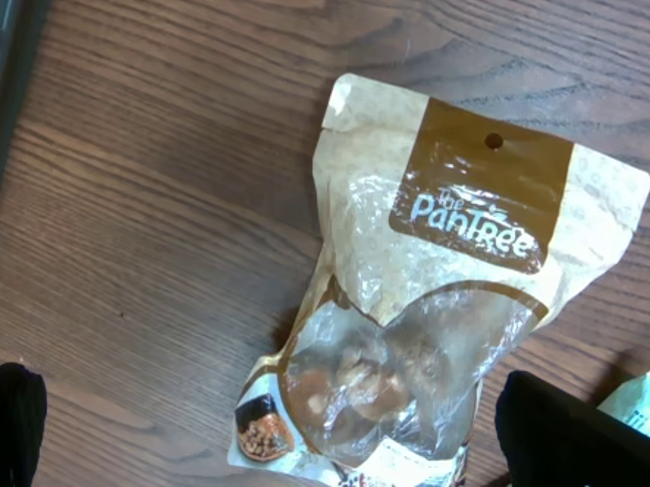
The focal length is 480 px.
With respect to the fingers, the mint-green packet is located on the right.
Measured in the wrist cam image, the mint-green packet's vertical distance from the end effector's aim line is ten centimetres down.
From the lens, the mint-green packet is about twenty-two centimetres away.
